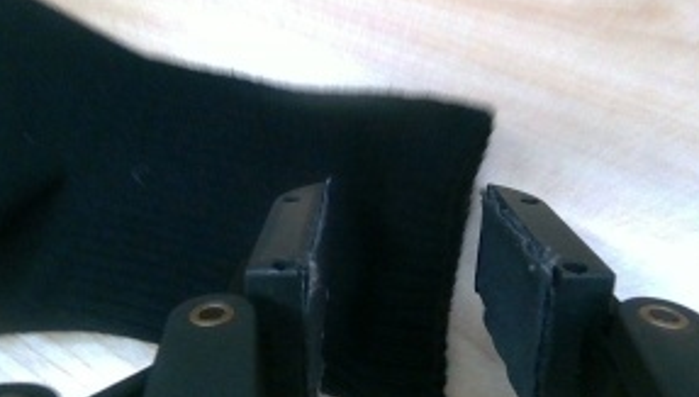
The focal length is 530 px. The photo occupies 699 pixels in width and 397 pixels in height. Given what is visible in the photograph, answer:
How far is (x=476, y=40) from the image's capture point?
0.16 m

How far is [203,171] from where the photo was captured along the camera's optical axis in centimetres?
13.2

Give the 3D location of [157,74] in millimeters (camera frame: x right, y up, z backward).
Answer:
(-57, 37, -159)

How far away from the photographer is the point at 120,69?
0.16 metres

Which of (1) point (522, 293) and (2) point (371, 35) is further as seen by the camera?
(2) point (371, 35)

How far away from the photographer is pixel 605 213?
0.446 feet

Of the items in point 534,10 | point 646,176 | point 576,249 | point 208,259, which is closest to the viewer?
point 576,249

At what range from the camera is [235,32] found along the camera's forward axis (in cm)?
16.7

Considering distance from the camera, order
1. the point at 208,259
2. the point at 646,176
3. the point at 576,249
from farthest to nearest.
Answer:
1. the point at 646,176
2. the point at 208,259
3. the point at 576,249

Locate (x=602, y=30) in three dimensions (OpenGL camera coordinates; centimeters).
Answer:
(7.5, 5.0, -15.6)

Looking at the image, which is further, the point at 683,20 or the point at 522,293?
the point at 683,20

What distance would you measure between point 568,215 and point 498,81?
0.143 ft

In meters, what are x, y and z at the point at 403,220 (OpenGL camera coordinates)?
(0.012, -0.005, -0.118)

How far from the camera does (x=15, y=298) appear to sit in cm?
11.9

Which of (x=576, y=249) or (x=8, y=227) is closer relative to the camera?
(x=576, y=249)

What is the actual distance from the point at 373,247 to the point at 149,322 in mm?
51

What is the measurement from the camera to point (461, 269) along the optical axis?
4.66 inches

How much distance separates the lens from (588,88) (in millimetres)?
149

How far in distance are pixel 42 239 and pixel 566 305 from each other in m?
0.12

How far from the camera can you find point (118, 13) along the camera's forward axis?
0.17 metres

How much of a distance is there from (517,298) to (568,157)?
0.236 ft

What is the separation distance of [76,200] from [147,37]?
0.07 m

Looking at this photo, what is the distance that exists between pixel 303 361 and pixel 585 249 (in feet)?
0.14
